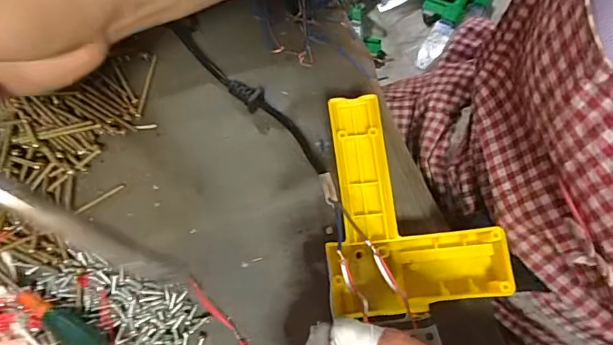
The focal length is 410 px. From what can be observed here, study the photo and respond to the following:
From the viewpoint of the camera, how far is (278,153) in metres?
0.312

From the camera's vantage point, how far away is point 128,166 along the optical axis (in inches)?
12.32

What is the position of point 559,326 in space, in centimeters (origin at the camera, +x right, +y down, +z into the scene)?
(19.3, 11.7, 31.2)

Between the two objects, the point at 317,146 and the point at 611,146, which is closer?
the point at 611,146

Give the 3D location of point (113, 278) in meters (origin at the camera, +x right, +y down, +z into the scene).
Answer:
(-0.133, 0.073, 0.282)

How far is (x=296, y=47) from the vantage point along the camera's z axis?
13.43 inches

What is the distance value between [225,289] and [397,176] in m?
0.150

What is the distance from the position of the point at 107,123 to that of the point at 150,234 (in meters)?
0.094

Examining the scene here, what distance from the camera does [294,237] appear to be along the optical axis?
292 millimetres

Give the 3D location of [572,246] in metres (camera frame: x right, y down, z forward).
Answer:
(0.160, 0.044, 0.246)

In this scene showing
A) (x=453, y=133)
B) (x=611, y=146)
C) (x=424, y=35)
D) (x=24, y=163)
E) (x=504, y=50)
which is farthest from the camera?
(x=424, y=35)

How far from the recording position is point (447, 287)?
0.921 feet

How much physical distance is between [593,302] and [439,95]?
0.215m

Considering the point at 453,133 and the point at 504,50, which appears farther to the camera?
the point at 453,133

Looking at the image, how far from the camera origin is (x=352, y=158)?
28.3 centimetres

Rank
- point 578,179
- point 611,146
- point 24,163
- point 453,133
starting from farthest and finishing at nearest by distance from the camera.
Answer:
point 453,133
point 24,163
point 578,179
point 611,146

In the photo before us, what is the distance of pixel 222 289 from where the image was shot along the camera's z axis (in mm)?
282

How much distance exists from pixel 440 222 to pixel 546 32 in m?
0.146

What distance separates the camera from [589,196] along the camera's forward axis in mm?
198

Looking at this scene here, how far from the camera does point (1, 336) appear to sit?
10.52 inches

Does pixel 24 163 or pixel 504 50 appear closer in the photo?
pixel 504 50

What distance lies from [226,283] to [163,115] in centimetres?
14.1

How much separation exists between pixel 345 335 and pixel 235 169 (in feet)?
0.560
